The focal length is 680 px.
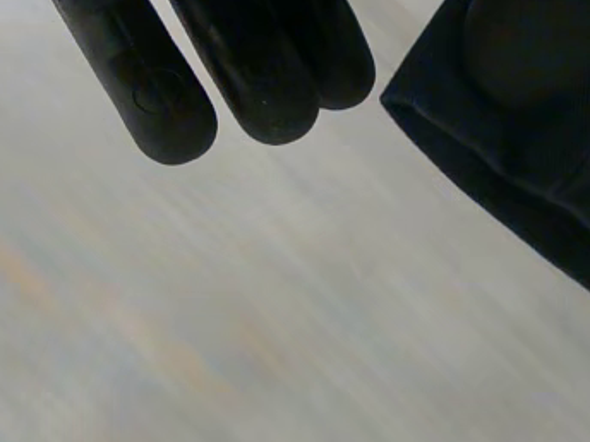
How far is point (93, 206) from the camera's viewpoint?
0.49 metres

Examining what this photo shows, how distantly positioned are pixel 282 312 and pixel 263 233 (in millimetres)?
57

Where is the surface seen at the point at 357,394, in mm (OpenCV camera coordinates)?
(45, 123, 490)

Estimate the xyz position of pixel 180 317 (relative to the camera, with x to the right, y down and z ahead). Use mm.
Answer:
(-79, 67, 490)

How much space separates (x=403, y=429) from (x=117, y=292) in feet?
0.74

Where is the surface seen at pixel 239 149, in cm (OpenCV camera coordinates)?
(-3.9, -5.1, 47.9)

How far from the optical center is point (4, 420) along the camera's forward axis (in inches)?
19.81

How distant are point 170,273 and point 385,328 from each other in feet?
0.51

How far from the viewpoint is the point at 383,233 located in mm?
479

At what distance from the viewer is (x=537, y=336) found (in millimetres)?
484

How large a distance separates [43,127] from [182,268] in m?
0.14

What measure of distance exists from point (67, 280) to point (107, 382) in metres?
0.08

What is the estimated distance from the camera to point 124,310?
492 millimetres

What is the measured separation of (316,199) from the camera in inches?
18.85

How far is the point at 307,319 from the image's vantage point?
1.596ft

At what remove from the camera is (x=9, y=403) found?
1.647 ft

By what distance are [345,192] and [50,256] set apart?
0.21 meters

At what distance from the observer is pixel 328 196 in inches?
18.84
